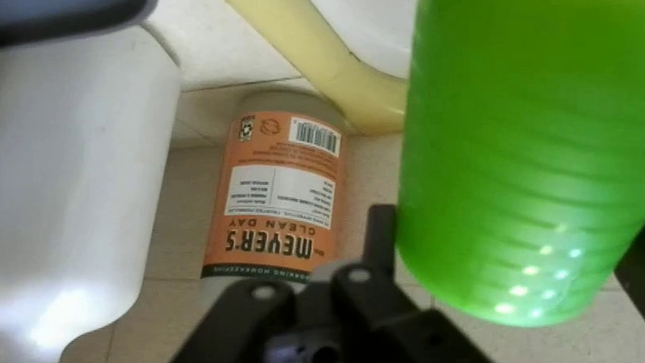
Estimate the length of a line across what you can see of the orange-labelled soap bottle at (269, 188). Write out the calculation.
Physical span ≈ 6.3 cm
Endpoints: (219, 179), (338, 201)
Span in the image = sqrt((338 - 219)^2 + (201 - 179)^2) = 121 px
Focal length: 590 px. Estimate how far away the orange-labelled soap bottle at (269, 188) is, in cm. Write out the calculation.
Distance from the camera = focal length * physical span / span in the image = 590 * 6.3 / 121 = 30.7 cm
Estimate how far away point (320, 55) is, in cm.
30.3
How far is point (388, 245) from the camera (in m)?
0.137
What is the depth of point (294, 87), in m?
0.321
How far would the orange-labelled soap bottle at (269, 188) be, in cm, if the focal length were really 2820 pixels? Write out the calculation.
Distance from the camera = focal length * physical span / span in the image = 2820 * 6.3 / 121 = 146.8 cm
